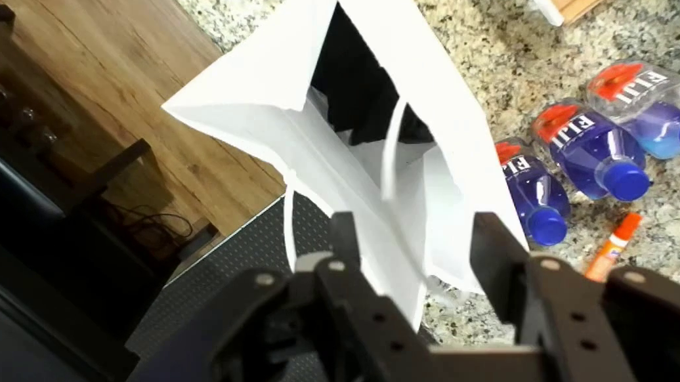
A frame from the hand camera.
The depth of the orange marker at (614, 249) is 49.4 centimeters.
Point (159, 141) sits 157.4 centimeters from the camera.
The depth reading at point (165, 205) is 167.3 centimeters.
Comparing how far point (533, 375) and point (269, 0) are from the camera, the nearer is point (533, 375).
